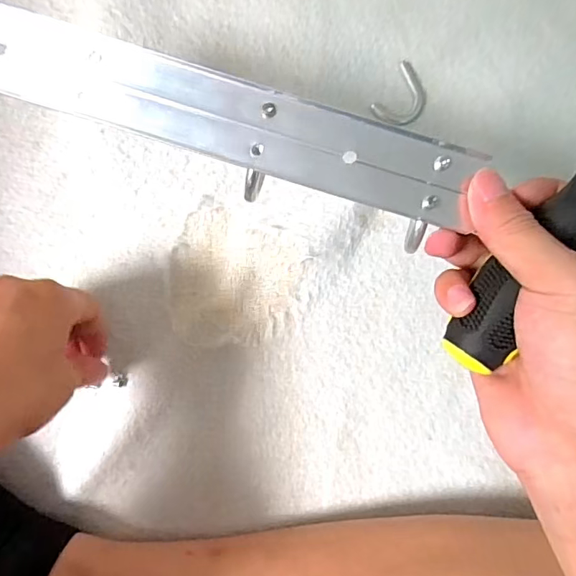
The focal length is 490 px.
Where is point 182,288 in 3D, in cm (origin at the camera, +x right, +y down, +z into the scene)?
(-6.8, 0.0, 31.5)

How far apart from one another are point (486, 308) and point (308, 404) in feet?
0.495

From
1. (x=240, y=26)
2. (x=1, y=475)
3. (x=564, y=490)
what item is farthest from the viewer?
(x=240, y=26)

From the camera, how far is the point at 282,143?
205 millimetres

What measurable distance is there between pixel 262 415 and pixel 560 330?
0.195m

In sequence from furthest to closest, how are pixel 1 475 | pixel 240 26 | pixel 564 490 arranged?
pixel 240 26, pixel 1 475, pixel 564 490

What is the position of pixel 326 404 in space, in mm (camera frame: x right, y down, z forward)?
(25, 75, 315)

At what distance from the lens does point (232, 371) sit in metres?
0.310

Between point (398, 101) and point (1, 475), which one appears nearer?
point (1, 475)

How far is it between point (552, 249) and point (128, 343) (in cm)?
24.0

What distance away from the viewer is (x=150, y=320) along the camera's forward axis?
30.8cm

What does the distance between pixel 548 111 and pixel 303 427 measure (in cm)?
28.4

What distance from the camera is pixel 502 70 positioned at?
363 millimetres

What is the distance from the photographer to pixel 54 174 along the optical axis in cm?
31.9

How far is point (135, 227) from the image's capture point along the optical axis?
0.320m

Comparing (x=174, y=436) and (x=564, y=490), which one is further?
(x=174, y=436)

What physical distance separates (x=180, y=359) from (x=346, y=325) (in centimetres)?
11.0

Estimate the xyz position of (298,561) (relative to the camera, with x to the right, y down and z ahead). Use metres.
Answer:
(0.005, 0.147, 0.262)

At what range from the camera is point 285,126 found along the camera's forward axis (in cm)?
20.4

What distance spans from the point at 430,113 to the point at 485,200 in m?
0.187

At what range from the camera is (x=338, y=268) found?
0.329m

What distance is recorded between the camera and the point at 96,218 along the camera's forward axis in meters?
0.318

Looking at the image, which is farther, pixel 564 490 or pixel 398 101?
pixel 398 101
